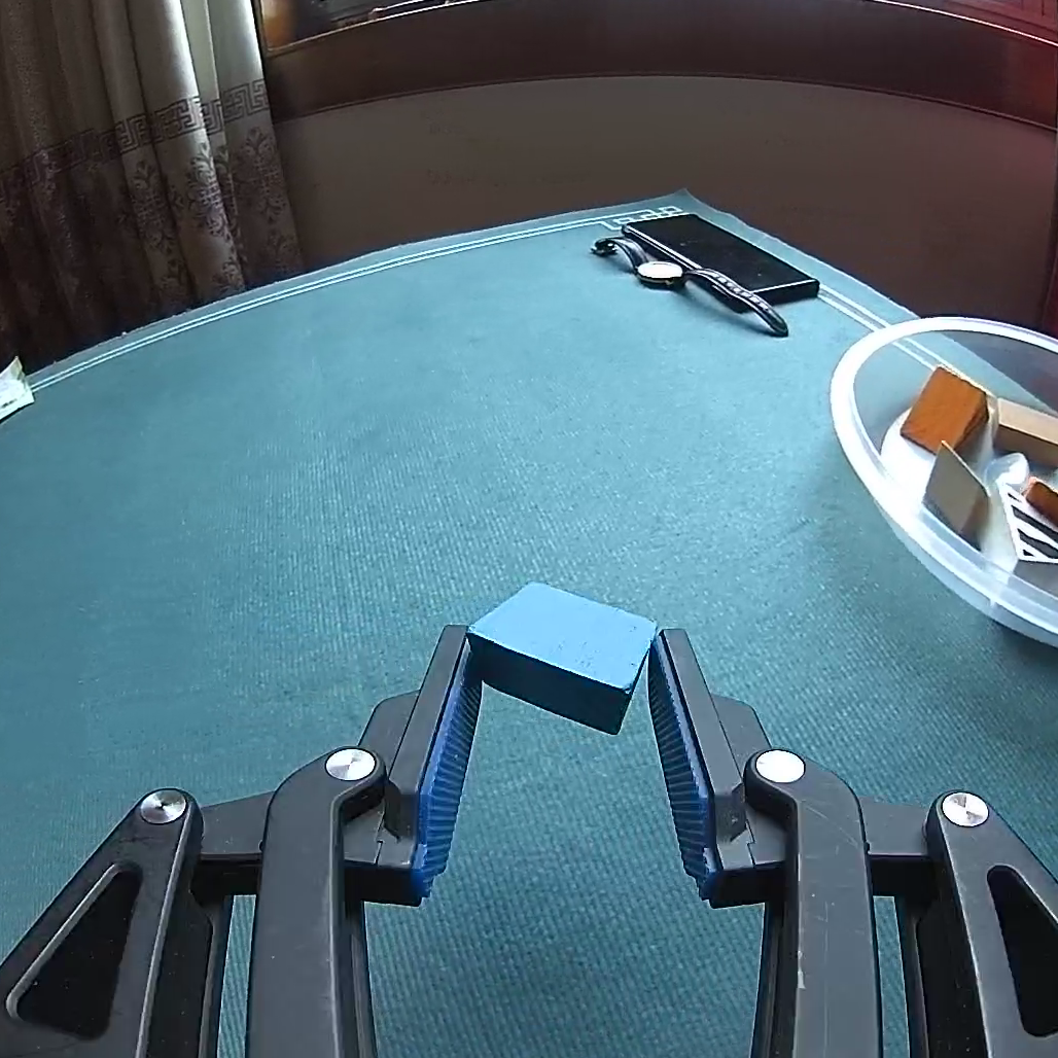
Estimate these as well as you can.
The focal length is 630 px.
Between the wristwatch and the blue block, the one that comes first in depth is the blue block.
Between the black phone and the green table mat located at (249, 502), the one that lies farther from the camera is the black phone.
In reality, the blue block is three centimetres wide.
